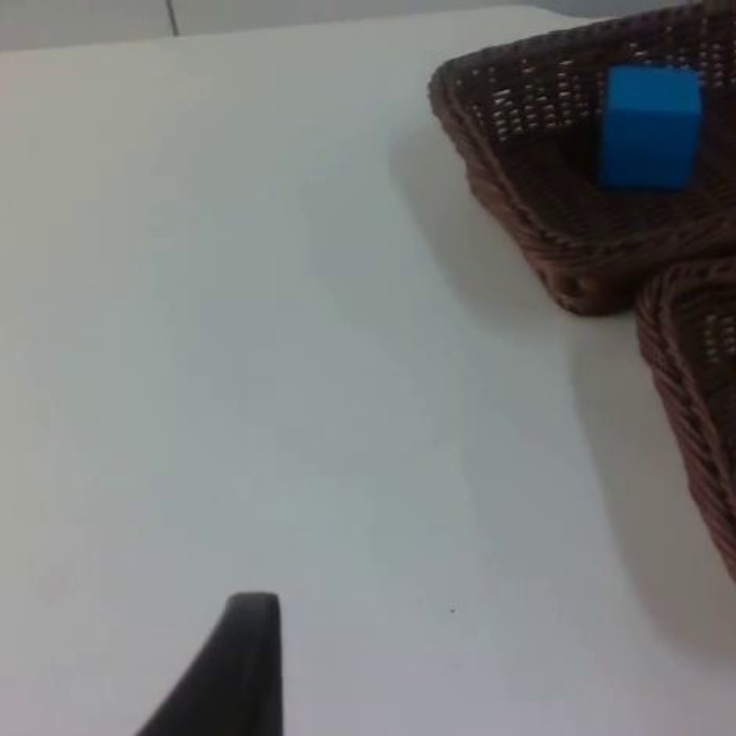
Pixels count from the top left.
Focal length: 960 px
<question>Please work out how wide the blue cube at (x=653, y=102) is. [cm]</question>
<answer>5.0 cm.</answer>
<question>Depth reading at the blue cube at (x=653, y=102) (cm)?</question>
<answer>53.1 cm.</answer>
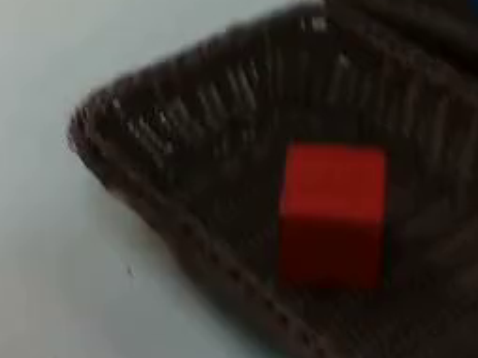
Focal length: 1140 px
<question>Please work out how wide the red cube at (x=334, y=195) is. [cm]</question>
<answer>4.8 cm.</answer>
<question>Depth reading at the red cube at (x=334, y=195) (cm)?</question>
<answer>53.7 cm.</answer>
